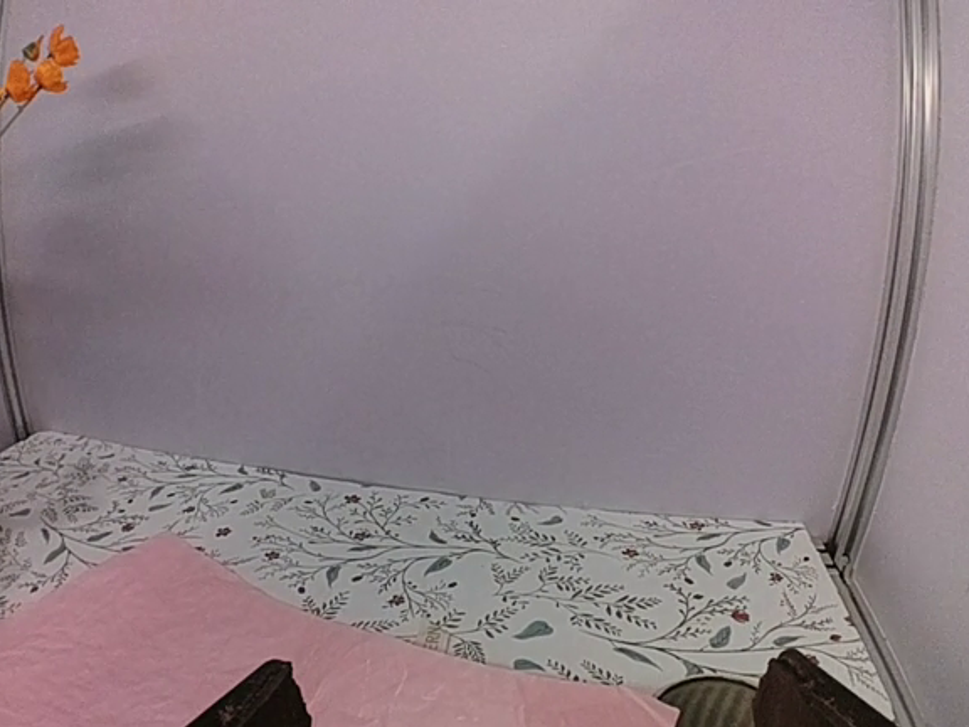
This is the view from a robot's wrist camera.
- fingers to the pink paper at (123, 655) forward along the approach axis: 16.0 centimetres.
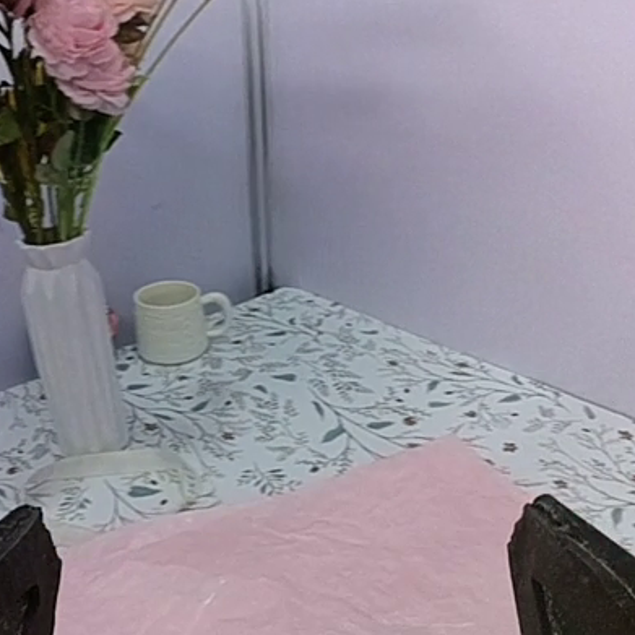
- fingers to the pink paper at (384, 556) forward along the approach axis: 20.2 centimetres.
